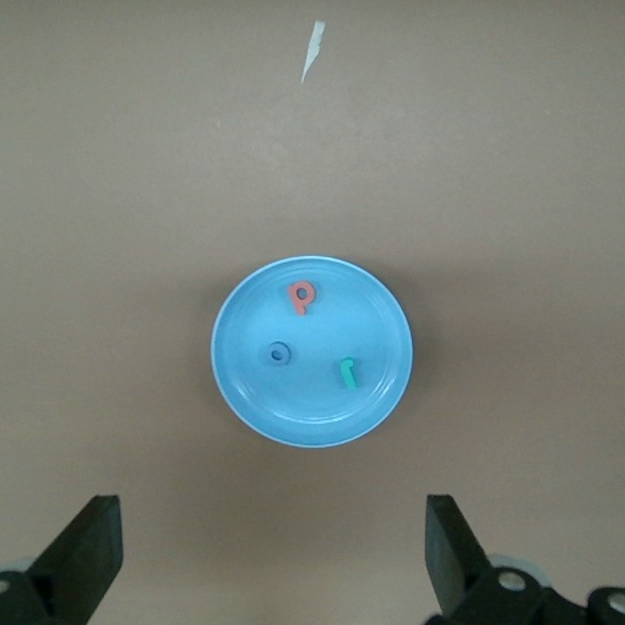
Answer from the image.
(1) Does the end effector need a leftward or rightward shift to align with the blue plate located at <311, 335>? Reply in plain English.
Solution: With respect to the fingers, the blue plate located at <311, 335> is located on the right.
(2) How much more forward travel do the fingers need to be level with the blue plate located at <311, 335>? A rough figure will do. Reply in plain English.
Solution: The gripper's remaining advance to be level with the blue plate located at <311, 335> is 36 cm.
